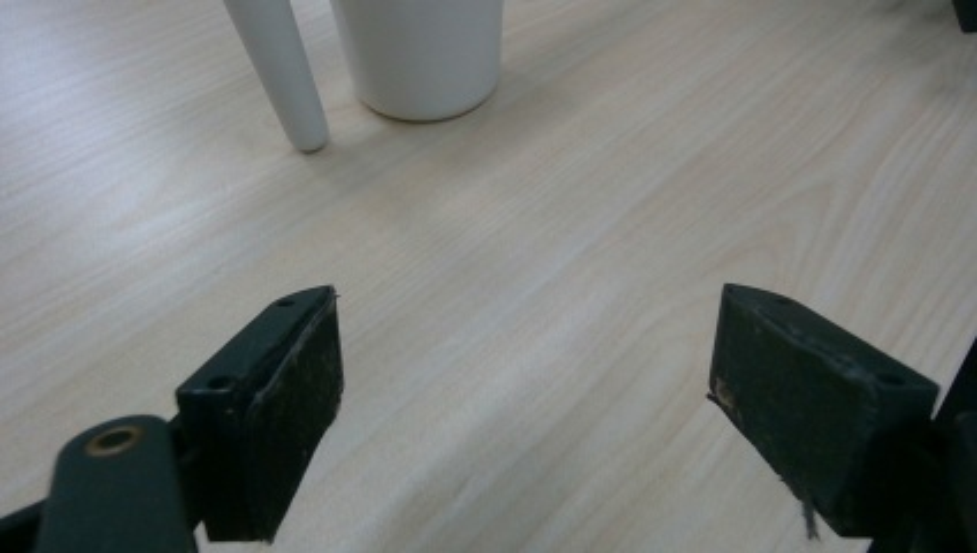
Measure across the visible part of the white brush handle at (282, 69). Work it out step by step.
Physical span ≈ 1.8 cm
Opposite edges: (262, 79), (306, 59)
Span in pixels = √((306 - 262)² + (79 - 59)²) = 48 px
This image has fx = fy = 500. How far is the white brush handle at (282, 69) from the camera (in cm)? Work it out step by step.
Depth = focal length × physical span / span in pixels = 500 × 1.8 / 48 = 18.8 cm
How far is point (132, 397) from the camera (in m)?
0.15
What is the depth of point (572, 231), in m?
0.19
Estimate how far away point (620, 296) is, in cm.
17.1
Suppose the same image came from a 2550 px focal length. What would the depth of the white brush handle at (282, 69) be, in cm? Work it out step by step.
Depth = focal length × physical span / span in pixels = 2550 × 1.8 / 48 = 95.6 cm
